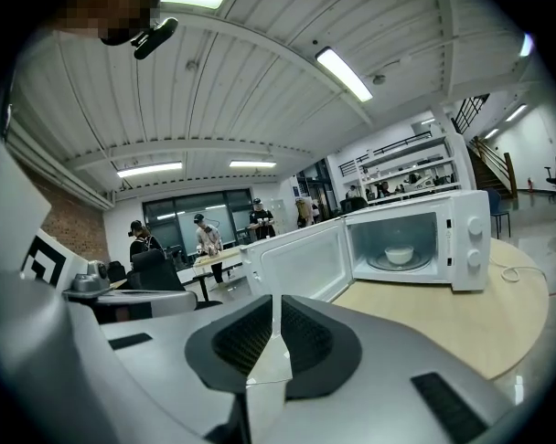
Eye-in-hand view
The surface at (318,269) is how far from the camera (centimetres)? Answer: Approximately 39.1 centimetres.
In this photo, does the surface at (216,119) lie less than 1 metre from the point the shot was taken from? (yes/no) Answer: no
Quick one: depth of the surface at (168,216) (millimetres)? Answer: 3358 millimetres, roughly.
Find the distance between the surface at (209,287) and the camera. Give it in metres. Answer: Approximately 2.741 metres.
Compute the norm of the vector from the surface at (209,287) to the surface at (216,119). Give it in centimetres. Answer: The distance is about 328.9 centimetres.
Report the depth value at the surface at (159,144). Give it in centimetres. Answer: Depth: 172.3 centimetres.
